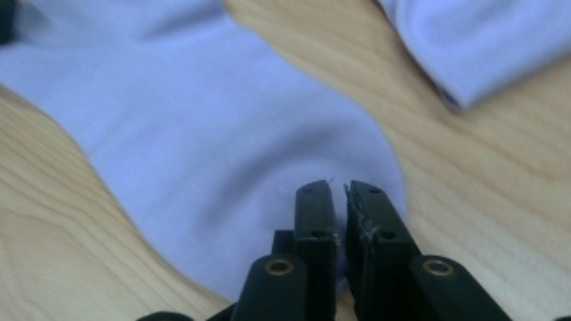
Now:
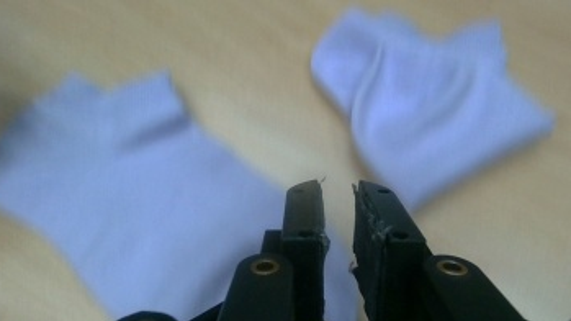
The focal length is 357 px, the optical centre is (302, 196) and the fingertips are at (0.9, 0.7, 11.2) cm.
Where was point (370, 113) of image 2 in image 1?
[417, 7]
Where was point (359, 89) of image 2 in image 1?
out of view
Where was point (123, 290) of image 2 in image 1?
[136, 189]
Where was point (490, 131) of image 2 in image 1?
[556, 24]
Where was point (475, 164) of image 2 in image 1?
[538, 61]
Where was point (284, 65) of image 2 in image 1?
out of view
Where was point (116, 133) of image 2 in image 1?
[141, 22]
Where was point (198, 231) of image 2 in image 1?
[225, 132]
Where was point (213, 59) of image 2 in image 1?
out of view
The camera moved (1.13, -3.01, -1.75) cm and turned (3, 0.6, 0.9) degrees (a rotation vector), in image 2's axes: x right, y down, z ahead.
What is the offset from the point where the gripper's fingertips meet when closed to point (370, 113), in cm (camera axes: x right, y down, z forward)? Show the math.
In image 1: (417, 7)
Lens distortion: small
Without the rotation = (417, 7) rotated by (-3, -0.6, -0.9) degrees = (407, 29)
Shift in y = 29 - 113 = -84 px
Pixels from centre = 29 - 196 = -167 px
Depth = (focal length * move down - pixels from centre * move ahead) / shift = (357 * (-3.01) - (-167) * (-1.75)) / (-84) = (-1074.57 - 292.25) / (-84) = -1366.82 / (-84) = 16.3 cm
Right of the camera = (x - centre x) * depth / focal length = (370 - 302) * 16.3 / 357 = 3.1 cm
Down from the camera = (y - centre y) * depth / focal length = (113 - 196) * 16.3 / 357 = -3.8 cm
From the fingertips = (right, down, depth) - fingertips = (3.1, -3.8, 16.3) - (0.9, 0.7, 11.2) = (2.2, -4.5, 5.1) cm
Between the fingers? no
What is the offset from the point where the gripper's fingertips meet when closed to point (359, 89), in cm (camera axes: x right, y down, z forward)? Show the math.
In image 1: out of view, so can't triangulate
Depth ≈ 17.5 cm
Right of the camera = (x - centre x) * depth / focal length = (359 - 302) * 17.5 / 357 = 2.8 cm
Down from the camera = (y - centre y) * depth / focal length = (89 - 196) * 17.5 / 357 = -5.2 cm
From the fingertips = (right, down, depth) - fingertips = (2.8, -5.2, 17.5) - (0.9, 0.7, 11.2) = (1.9, -5.9, 6.3) cm
Between the fingers? no
